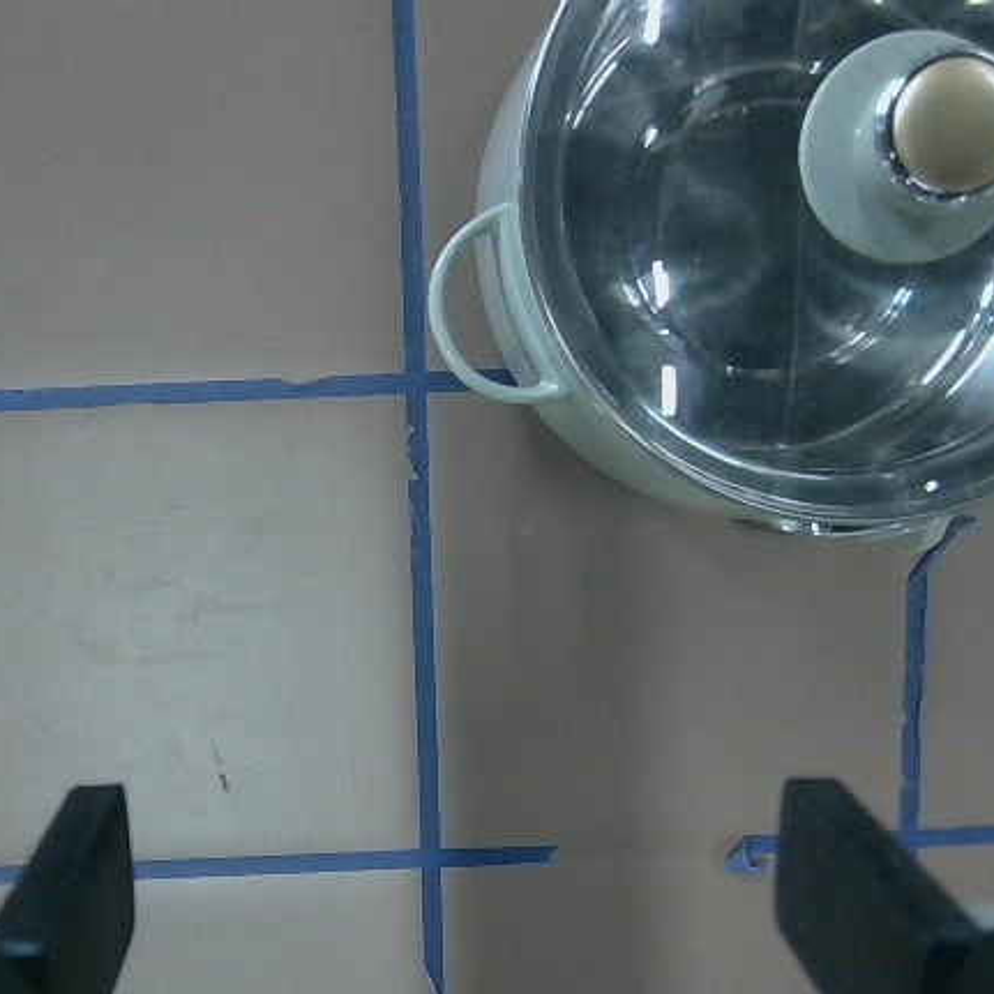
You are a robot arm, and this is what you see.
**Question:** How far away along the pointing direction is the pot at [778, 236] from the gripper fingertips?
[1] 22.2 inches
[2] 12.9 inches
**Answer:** [2] 12.9 inches

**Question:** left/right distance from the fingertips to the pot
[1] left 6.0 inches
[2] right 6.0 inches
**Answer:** [2] right 6.0 inches

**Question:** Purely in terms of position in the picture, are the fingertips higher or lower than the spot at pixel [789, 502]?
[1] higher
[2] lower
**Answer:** [2] lower

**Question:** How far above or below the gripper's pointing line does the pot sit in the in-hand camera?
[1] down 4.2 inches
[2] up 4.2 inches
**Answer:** [2] up 4.2 inches

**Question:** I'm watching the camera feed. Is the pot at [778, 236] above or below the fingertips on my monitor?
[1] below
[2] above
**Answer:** [2] above

